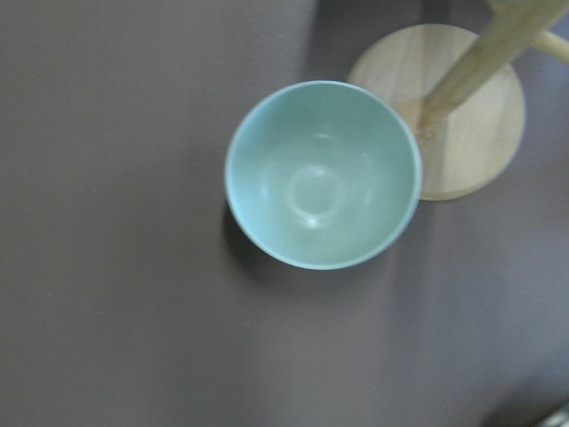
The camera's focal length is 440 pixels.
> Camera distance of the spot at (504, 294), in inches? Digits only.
14.0
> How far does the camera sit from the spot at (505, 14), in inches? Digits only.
7.5
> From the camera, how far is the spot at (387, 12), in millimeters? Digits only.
381
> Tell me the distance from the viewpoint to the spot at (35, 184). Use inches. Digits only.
14.0
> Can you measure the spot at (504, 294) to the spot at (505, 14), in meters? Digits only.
0.240
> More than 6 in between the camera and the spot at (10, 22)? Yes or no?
yes
